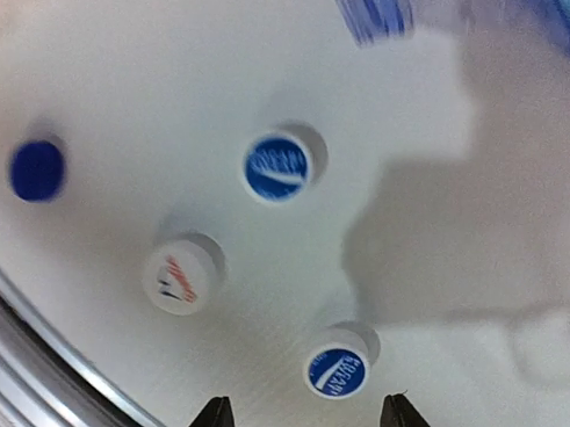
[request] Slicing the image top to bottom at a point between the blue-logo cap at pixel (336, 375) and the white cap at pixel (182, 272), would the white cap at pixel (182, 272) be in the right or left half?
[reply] left
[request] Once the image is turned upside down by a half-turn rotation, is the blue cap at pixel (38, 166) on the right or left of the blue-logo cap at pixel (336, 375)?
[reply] right
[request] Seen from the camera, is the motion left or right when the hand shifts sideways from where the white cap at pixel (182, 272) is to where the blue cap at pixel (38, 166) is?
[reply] left
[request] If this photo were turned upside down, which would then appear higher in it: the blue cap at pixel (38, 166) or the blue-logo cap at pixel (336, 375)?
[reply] the blue-logo cap
